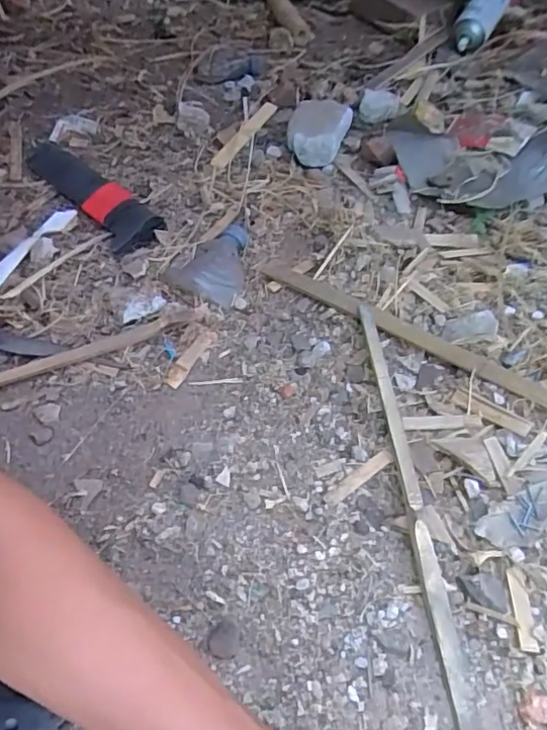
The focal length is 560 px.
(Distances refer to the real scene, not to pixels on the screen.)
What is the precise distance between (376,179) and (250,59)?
0.406 metres

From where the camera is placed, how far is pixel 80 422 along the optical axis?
22.54 inches

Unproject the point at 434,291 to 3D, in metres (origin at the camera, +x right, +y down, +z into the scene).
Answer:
(0.181, -0.083, 0.626)

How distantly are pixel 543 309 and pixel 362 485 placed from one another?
286mm

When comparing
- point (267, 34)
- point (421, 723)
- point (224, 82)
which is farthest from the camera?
point (267, 34)

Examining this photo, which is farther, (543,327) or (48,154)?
(48,154)

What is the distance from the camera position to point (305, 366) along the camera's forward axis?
591mm

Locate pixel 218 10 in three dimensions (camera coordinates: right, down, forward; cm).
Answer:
(-11.2, -73.1, 113.8)

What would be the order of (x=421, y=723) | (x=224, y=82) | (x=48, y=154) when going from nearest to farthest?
(x=421, y=723) < (x=48, y=154) < (x=224, y=82)

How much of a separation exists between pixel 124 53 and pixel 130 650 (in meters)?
1.045

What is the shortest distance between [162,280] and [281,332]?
6.21 inches

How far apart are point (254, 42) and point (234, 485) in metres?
0.920

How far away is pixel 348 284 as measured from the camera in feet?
2.122

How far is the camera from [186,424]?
56.1 cm

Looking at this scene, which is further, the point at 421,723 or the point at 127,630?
the point at 421,723

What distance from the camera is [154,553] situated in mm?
486

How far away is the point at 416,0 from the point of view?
0.989m

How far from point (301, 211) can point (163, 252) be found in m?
0.188

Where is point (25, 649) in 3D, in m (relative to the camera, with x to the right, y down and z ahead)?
(-0.131, 0.151, 0.308)

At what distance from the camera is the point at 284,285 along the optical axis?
0.663 m

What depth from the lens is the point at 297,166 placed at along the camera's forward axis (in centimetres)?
80.0

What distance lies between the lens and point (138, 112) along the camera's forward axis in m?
0.901

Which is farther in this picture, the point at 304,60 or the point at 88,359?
the point at 304,60
